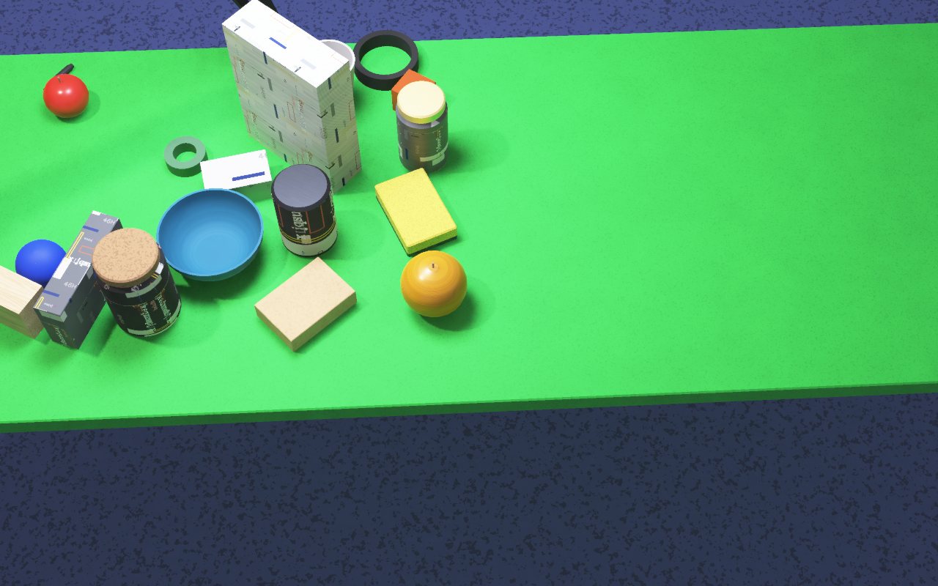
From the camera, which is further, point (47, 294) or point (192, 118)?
point (192, 118)

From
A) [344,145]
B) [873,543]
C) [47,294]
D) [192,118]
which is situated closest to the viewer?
[47,294]

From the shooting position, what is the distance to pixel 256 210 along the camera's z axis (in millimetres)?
1572

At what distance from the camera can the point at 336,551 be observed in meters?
2.090

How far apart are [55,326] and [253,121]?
0.384 meters

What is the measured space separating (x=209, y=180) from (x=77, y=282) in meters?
0.231

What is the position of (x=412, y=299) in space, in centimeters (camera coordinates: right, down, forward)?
(-7.0, 0.9, 150.3)

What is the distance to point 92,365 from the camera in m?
1.510

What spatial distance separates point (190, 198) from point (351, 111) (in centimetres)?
24.0

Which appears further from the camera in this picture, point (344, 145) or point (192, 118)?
point (192, 118)

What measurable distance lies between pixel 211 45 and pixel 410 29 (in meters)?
0.438

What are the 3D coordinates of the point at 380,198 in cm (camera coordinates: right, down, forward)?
(-11.6, -12.5, 161.4)

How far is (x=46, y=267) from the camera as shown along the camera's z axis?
1.520 metres

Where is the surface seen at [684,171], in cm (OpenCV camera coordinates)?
(29.3, -16.6, 167.0)

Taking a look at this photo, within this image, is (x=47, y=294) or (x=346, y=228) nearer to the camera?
(x=47, y=294)

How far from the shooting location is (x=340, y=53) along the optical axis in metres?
1.674

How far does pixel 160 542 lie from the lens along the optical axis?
2.098m

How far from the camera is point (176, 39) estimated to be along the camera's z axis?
2704mm

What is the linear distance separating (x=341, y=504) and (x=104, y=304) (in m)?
0.721

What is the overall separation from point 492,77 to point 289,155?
1.048 ft

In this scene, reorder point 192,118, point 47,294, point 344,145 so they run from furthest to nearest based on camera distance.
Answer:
point 192,118 → point 344,145 → point 47,294

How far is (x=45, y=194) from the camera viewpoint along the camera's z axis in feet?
5.401

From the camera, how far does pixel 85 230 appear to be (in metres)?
1.515
